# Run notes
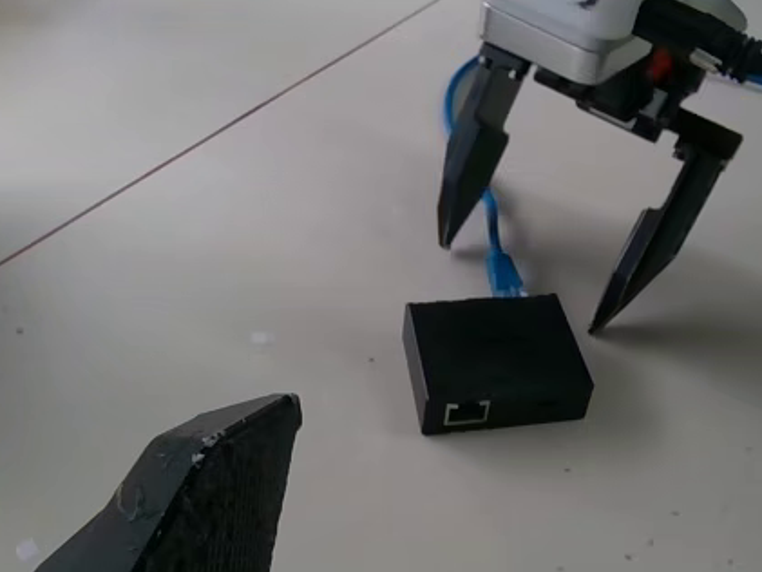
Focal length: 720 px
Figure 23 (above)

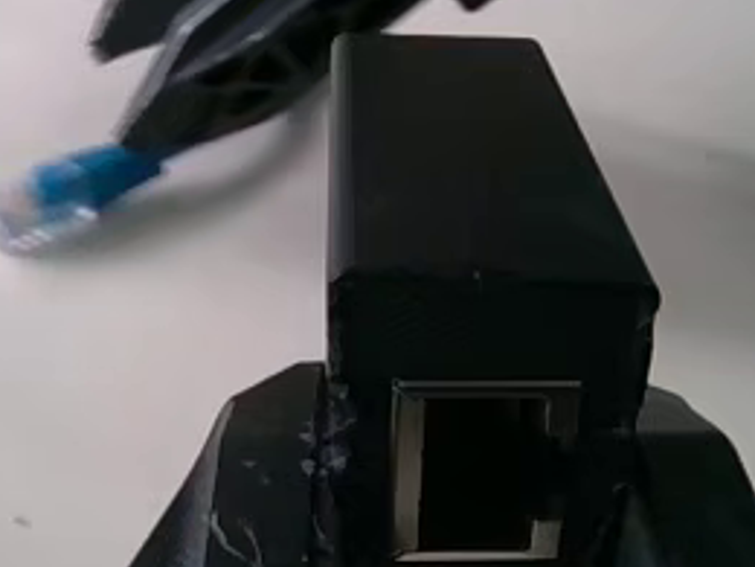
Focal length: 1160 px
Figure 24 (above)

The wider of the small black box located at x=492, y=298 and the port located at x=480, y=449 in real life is the small black box.
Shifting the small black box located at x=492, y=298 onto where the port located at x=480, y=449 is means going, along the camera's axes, 0 millimeters left, 10 millimeters down and 3 millimeters forward.
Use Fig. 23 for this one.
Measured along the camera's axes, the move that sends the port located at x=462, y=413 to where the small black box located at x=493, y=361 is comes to 10 millimeters right, 17 millimeters up and 8 millimeters forward.
